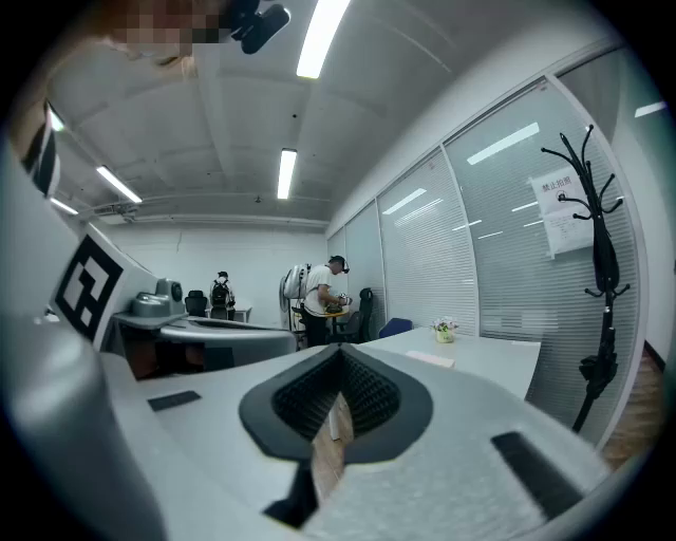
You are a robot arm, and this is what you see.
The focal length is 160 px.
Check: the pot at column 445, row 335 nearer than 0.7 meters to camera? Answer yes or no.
No.
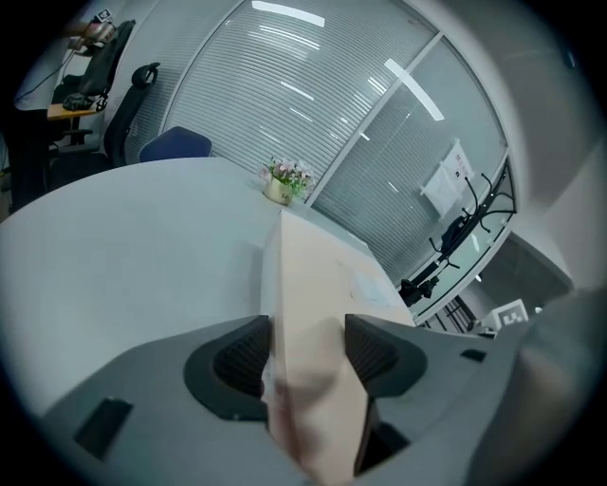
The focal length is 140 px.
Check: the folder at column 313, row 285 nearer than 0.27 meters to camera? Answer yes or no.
Yes.
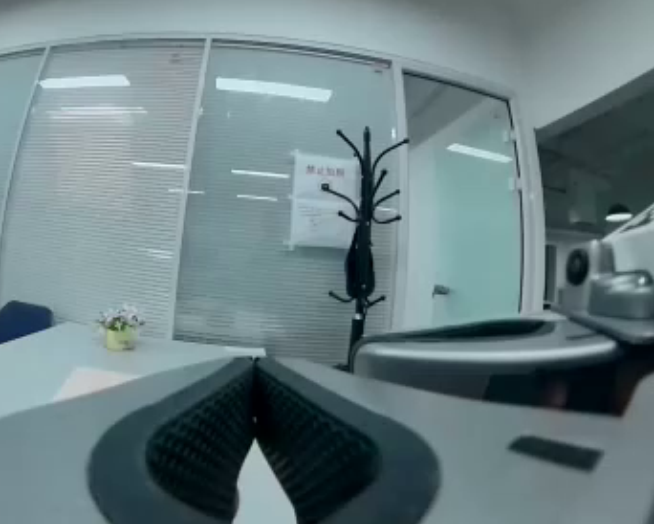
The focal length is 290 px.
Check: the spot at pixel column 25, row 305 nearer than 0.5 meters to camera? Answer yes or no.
No.
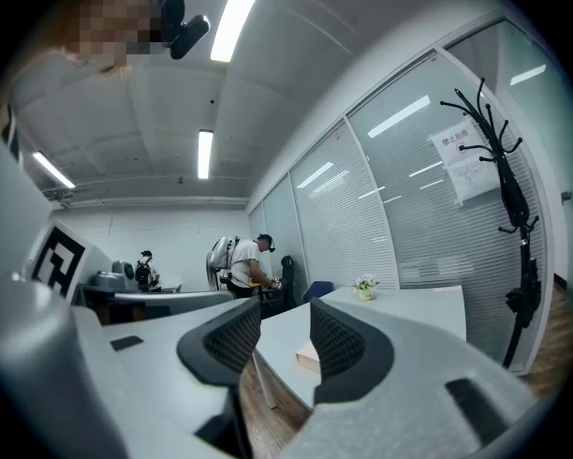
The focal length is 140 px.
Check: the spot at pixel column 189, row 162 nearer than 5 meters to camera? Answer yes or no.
Yes.
